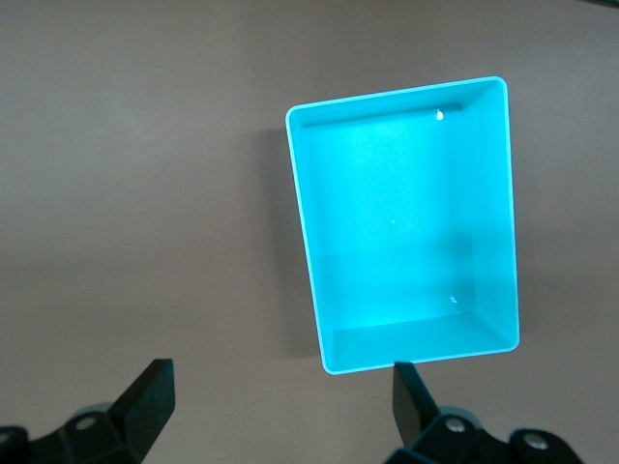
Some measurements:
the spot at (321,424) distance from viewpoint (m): 0.560
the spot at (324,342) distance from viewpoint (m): 0.454
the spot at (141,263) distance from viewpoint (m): 0.528
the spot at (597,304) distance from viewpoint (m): 0.527
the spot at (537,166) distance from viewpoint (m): 0.499
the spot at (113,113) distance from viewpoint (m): 0.496
